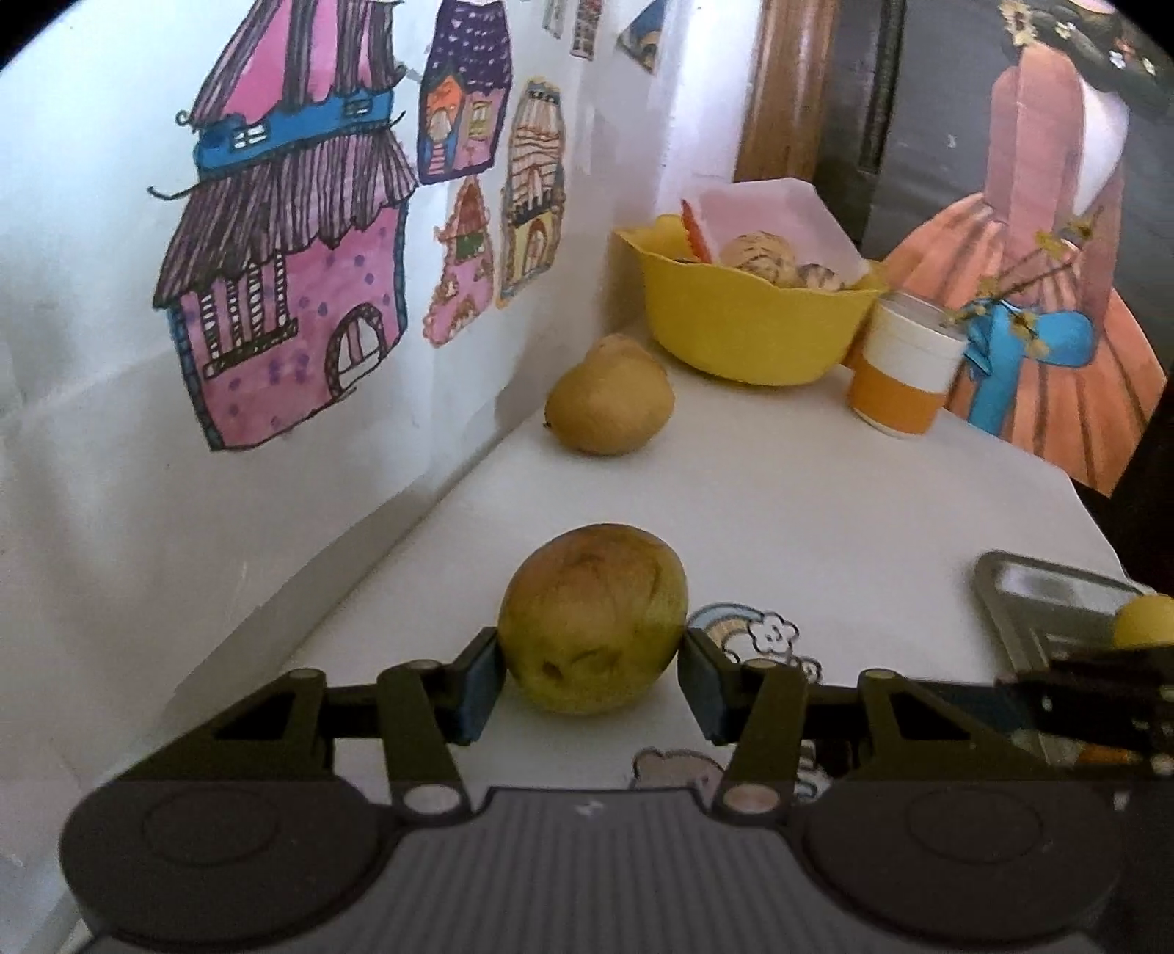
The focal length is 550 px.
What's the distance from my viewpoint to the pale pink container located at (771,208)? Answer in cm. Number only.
35.6

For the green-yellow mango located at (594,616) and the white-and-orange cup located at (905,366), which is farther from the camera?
white-and-orange cup

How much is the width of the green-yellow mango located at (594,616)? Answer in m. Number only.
0.049

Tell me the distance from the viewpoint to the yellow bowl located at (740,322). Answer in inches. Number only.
13.3

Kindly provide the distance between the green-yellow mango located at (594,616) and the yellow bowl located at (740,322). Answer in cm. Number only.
27.6

